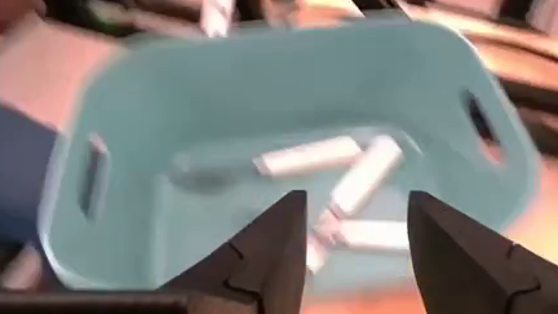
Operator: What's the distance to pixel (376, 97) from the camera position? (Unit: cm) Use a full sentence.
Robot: The distance from the camera to pixel (376, 97) is 34.7 centimetres.
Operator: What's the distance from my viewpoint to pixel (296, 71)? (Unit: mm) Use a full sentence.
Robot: From where the picture was taken, pixel (296, 71) is about 326 millimetres away.
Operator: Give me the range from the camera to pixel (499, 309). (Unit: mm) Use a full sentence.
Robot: The camera is separated from pixel (499, 309) by 61 millimetres.
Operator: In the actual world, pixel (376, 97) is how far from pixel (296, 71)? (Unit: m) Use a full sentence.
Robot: The real-world distance between pixel (376, 97) and pixel (296, 71) is approximately 0.074 metres.
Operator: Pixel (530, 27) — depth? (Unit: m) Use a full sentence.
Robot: In this image, the depth of pixel (530, 27) is roughly 0.454 metres.
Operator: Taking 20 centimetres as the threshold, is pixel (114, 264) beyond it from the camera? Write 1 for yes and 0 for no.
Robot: 1
